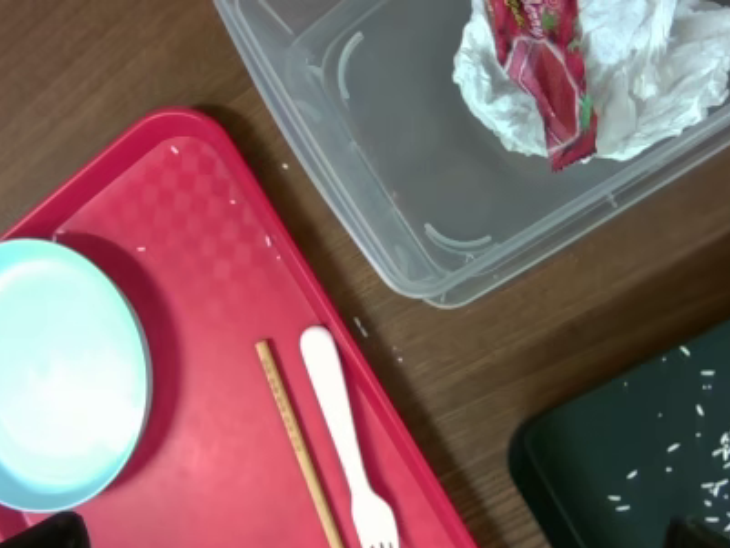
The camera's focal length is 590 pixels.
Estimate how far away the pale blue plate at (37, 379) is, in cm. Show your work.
True span ≈ 18.5 cm
Edge pixels: (36, 241), (36, 510)
Apparent span = 510 - 241 = 269 px
Distance = focal length · true span / apparent span = 590 · 18.5 / 269 = 40.6 cm
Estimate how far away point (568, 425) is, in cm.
33.5
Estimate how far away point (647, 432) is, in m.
0.326
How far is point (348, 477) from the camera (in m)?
0.357
